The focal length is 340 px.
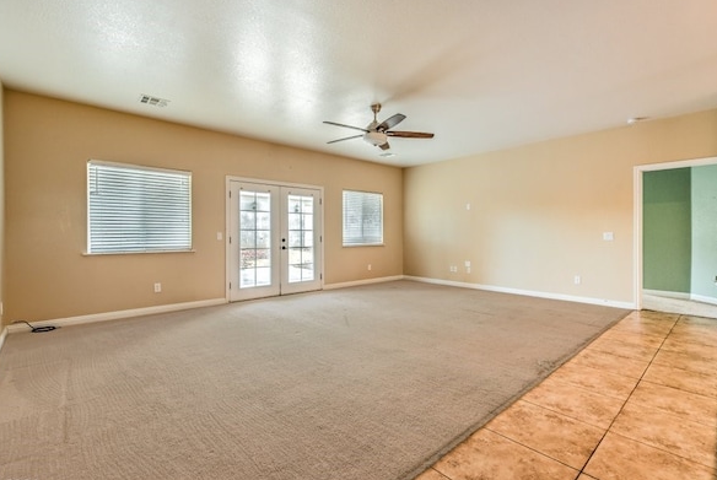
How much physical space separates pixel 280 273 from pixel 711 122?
678 centimetres

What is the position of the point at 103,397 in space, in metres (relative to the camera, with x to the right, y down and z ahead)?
(-1.85, 1.14, 2.52)

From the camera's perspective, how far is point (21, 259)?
411 cm

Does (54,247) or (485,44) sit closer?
(485,44)

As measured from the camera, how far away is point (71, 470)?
1.74 m

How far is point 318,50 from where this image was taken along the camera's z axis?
3.09 metres

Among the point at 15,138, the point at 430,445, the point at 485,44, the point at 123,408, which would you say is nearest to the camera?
the point at 430,445

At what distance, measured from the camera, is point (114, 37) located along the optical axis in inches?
115

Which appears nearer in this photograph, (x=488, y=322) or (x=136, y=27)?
(x=136, y=27)

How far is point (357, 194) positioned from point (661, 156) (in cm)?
523

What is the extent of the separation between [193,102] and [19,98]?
1925 mm

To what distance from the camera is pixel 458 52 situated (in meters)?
3.12

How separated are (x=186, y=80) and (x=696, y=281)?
27.5ft

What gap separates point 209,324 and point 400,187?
5.71 meters

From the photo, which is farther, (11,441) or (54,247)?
(54,247)

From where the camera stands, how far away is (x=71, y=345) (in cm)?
363

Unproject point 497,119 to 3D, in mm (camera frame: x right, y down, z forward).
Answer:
(2042, -1760, 4971)

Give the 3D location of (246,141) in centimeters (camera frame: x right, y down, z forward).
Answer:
(-195, -172, 600)

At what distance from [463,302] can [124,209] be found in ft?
17.3

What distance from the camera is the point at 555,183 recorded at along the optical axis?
236 inches

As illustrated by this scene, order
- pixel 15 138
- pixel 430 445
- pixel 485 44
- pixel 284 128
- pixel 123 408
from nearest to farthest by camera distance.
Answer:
pixel 430 445
pixel 123 408
pixel 485 44
pixel 15 138
pixel 284 128

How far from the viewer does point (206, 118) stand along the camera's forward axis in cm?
498

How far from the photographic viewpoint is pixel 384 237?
831cm
